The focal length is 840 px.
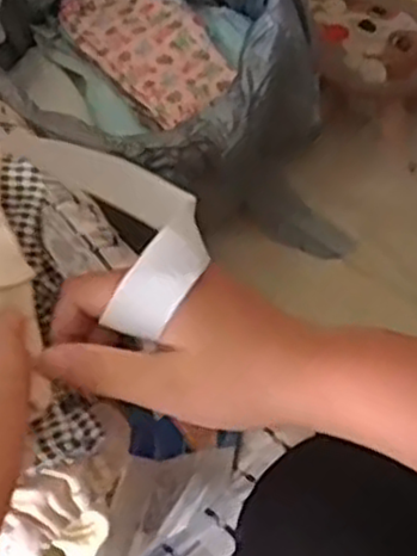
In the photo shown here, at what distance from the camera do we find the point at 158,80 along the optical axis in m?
1.236

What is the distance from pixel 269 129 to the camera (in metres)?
1.254

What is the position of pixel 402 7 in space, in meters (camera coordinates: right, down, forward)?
(0.353, -0.494, 1.492)

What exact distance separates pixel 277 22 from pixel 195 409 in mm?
945

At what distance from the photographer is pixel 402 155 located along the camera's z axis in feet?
4.862

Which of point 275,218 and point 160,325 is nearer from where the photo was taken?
point 160,325

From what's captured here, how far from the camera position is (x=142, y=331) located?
340mm

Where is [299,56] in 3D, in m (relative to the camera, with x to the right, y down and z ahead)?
(0.136, -0.332, 1.231)

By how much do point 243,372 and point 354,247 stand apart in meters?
1.100

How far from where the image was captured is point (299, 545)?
44.9 cm

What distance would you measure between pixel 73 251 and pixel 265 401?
13.2cm

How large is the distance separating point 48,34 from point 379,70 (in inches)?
22.08

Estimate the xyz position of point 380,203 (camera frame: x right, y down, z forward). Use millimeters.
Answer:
(300, -131, 1445)

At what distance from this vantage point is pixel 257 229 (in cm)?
140.5

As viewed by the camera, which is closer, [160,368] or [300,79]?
[160,368]

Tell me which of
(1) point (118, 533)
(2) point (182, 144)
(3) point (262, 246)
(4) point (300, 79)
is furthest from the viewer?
(3) point (262, 246)

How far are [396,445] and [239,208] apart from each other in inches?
37.49

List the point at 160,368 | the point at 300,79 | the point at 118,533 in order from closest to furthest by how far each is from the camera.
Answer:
the point at 160,368 < the point at 118,533 < the point at 300,79

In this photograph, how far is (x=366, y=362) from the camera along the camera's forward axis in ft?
1.085

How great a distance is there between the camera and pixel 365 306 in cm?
135.1

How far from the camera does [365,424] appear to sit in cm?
33.1

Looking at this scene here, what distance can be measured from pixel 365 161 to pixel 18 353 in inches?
48.16

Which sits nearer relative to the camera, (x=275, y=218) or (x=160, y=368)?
(x=160, y=368)
